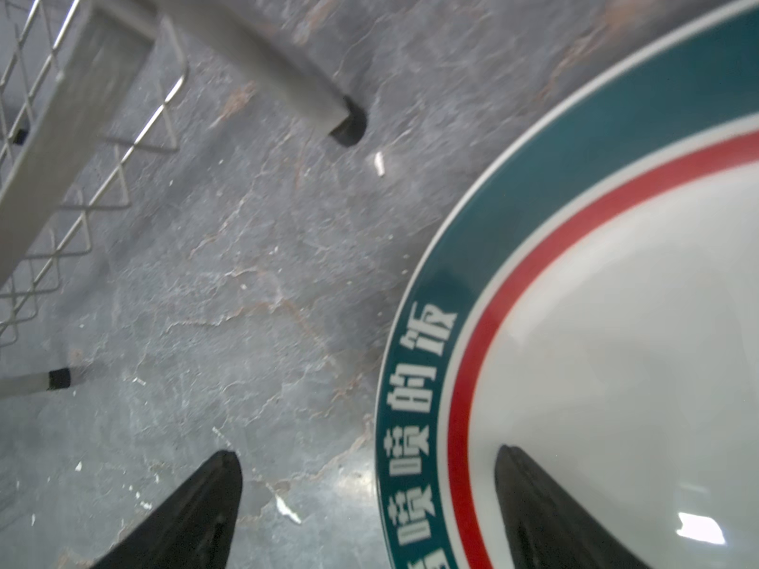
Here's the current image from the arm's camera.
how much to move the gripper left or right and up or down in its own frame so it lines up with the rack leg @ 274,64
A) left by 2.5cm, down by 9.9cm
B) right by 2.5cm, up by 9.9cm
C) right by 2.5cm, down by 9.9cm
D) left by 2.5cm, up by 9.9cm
D)
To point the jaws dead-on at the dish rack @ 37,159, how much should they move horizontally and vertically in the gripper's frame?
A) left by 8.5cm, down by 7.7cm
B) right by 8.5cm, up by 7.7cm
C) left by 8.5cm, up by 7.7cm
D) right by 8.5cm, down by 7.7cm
C)
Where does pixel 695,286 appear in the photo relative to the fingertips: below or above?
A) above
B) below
A)
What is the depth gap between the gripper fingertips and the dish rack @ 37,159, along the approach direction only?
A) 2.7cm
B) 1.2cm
A)
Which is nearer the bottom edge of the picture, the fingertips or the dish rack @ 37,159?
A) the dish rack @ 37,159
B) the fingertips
B)
